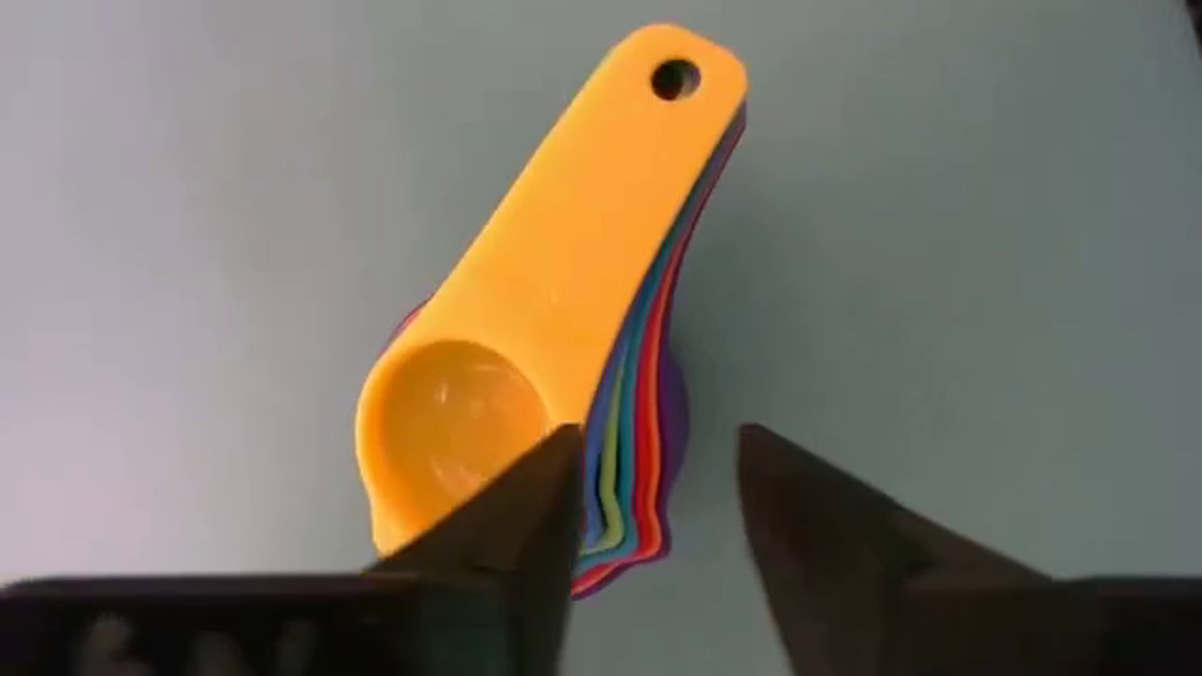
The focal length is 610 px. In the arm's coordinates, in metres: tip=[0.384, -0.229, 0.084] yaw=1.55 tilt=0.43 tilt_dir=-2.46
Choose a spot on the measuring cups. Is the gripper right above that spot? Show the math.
Measuring cups: at (547, 357)
Where the gripper would land: (711, 403)
Error right in the image ≈ -0.022 m
Error up in the image ≈ 0.017 m
Image right, in the arm's axes = (cos(yaw), sin(yaw)) = (cos(1.55), sin(1.55)) = (0.021, 1.000)
Image up, in the arm's axes = (-sin(yaw), cos(yaw)) = (-1.000, 0.021)
Move = error right · image right + error up · image up = -0.022 · (0.021, 1.000) + 0.017 · (-1.000, 0.021) = (-0.017, -0.022) m
Goal = tip + move = (0.384, -0.229) + (-0.017, -0.022) = (0.367, -0.251) m
Length of the move = √((-0.017)² + (-0.022)²) = 0.028 m
Lined up (within 0.02 m)? 0.028 ≥ 0.02, so no
